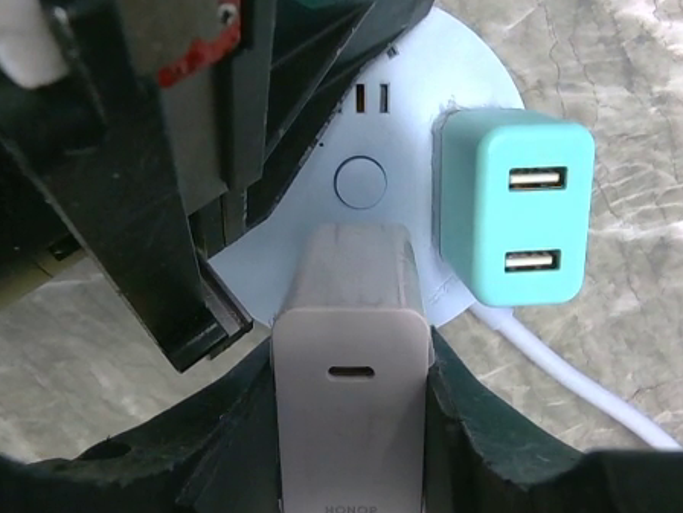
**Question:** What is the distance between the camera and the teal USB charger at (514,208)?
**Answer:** 13.0 cm, roughly.

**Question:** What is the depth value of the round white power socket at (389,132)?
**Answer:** Its depth is about 16.7 cm.

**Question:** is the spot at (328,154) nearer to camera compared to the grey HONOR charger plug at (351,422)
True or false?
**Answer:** false

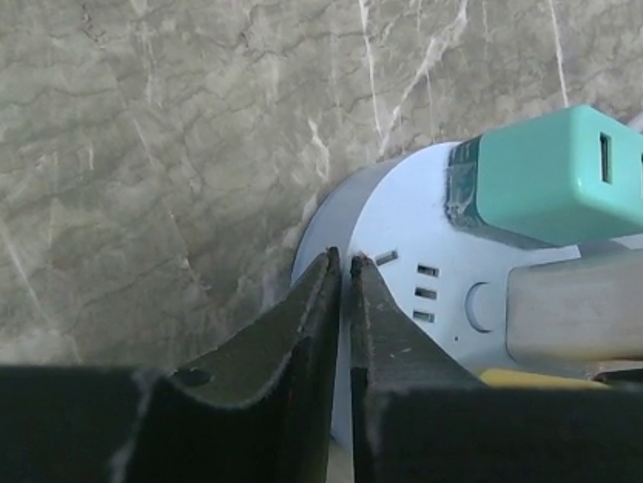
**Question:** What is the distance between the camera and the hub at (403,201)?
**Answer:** 16.3 cm, roughly.

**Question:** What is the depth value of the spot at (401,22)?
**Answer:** Its depth is about 21.2 cm.

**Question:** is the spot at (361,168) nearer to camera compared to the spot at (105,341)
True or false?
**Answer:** false

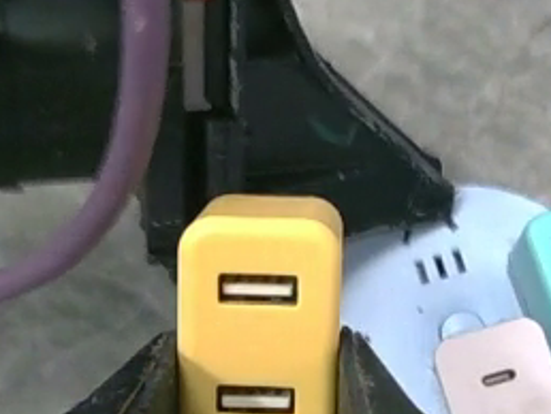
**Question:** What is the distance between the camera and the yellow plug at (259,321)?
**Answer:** 12.8 cm, roughly.

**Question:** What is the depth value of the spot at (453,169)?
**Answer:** Its depth is about 31.5 cm.

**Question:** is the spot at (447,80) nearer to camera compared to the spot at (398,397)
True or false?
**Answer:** false

